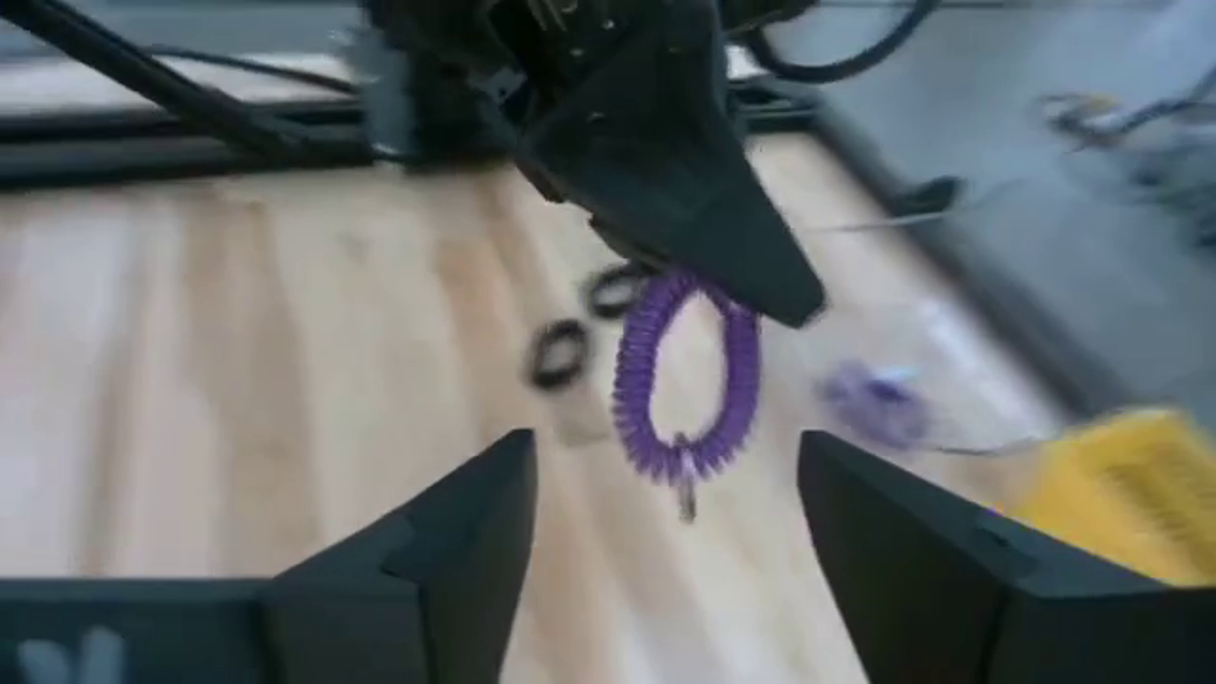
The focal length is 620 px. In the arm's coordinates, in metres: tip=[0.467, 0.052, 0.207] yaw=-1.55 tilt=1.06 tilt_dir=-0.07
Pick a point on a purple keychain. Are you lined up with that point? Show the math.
Purple keychain: pixel (686, 388)
Spot straight below the gripper: below the picture
Error right in the picture ≈ 0.073 m
Error up in the picture ≈ 0.178 m
Picture right, in the arm's axes = (cos(yaw), sin(yaw)) = (cos(-1.55), sin(-1.55)) = (0.021, -1.000)
Picture up, in the arm's axes = (-sin(yaw), cos(yaw)) = (1.000, 0.021)
Move = error right · picture right + error up · picture up = 0.073 · (0.021, -1.000) + 0.178 · (1.000, 0.021) = (0.180, -0.069) m
New position = tip + move = (0.467, 0.052) + (0.180, -0.069) = (0.647, -0.017) m
Length of the move = √(0.180² + (-0.069)²) = 0.193 m
Lined up (within 0.02 m)? 0.193 ≥ 0.02, so no
